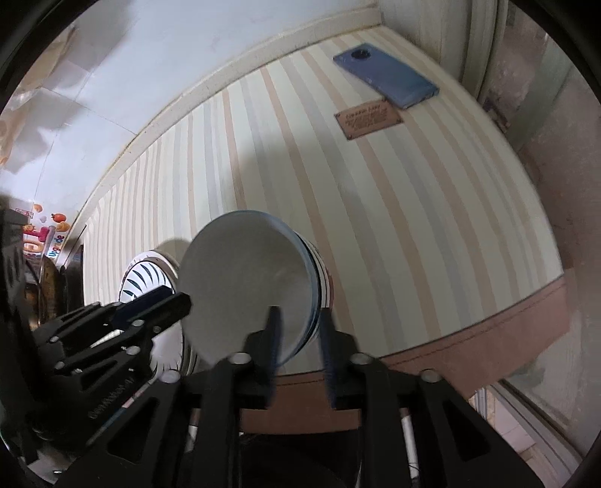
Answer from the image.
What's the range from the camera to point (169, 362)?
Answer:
about 25.2 cm
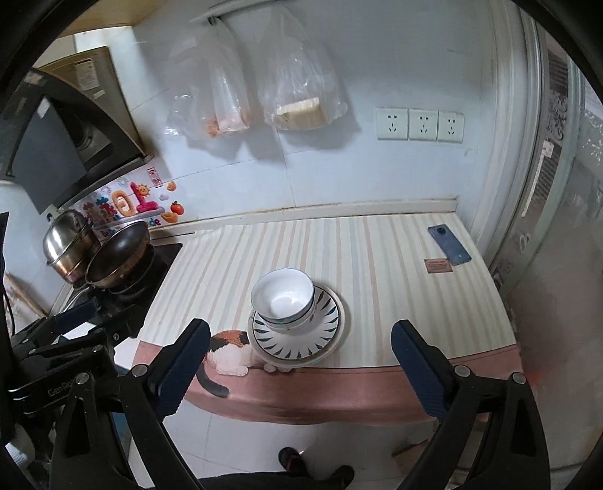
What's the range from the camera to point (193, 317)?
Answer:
about 55.1 cm
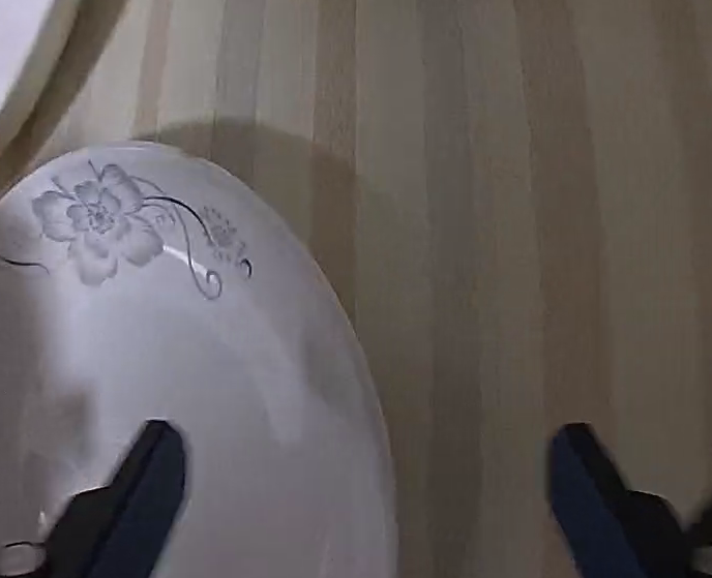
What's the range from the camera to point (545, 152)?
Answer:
about 15.0 cm
